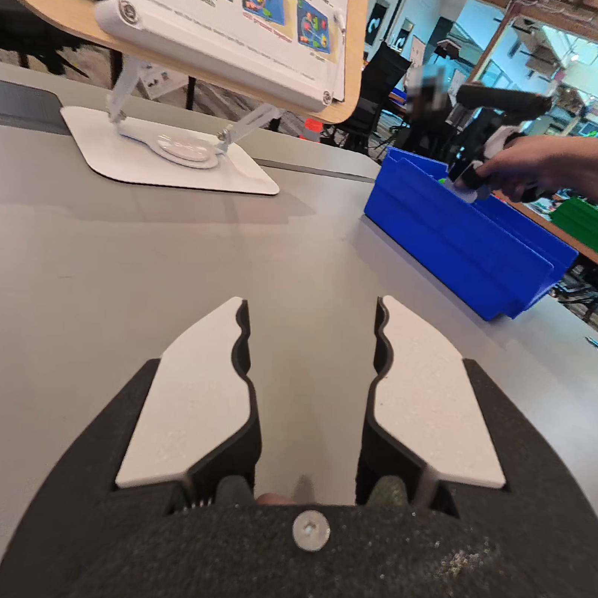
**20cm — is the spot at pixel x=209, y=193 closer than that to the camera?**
No.

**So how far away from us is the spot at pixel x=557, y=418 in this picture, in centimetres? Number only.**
29.4

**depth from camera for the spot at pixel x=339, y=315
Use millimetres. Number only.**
290

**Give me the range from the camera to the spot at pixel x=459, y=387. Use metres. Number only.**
0.077

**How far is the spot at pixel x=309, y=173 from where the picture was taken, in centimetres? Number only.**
56.5

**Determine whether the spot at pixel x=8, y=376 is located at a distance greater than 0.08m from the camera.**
Yes.

